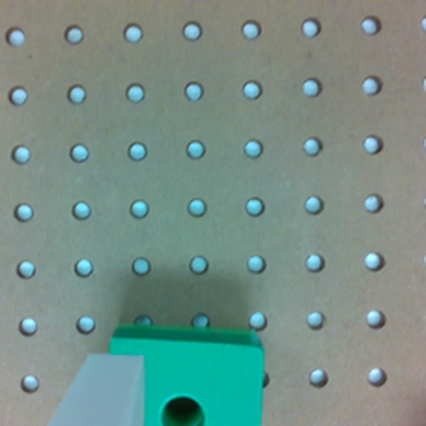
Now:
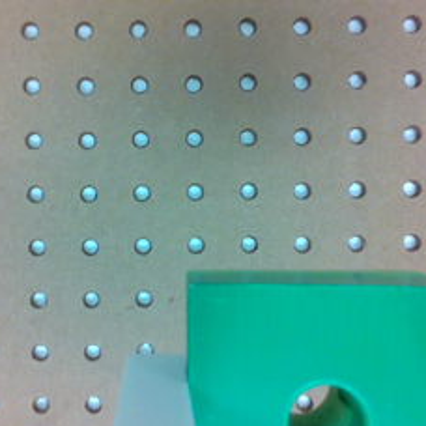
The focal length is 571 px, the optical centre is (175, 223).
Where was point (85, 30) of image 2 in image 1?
[19, 95]
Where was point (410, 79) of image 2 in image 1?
[370, 144]
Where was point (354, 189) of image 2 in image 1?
[312, 262]
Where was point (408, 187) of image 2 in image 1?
[370, 260]
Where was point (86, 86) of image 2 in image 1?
[22, 154]
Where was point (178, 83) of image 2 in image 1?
[120, 151]
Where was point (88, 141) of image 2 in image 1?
[25, 212]
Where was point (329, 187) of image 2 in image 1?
[285, 261]
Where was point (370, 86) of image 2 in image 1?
[327, 153]
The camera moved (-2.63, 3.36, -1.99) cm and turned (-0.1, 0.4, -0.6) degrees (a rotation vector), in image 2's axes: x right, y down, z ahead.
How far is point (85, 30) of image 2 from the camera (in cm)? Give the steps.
Match in image 1: (19, 95)
Lens distortion: small
With the camera's turn undone = (19, 95) rotated by (0.1, -0.4, 0.6) degrees = (16, 92)
Disparity in x = 16 - 85 = -69 px
Pixels from centre = 16 - 175 = -159 px
Depth = (focal length * move right - pixels from centre * move ahead) / disparity = (571 * (-2.63) - (-159) * (-1.99)) / (-69) = (-1501.73 - 316.41) / (-69) = -1818.14 / (-69) = 26.3 cm
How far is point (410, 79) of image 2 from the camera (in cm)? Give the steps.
Match in image 1: (370, 144)
Lens distortion: small
With the camera's turn undone = (370, 144) rotated by (0.1, -0.4, 0.6) degrees = (366, 145)
Disparity in y = 145 - 79 = 66 px
Pixels from centre = 145 - 223 = -78 px
Depth = (focal length * move down - pixels from centre * move ahead) / disparity = (571 * 3.36 - (-78) * (-1.99)) / 66 = (1918.56 - 155.22) / 66 = 1763.34 / 66 = 26.7 cm
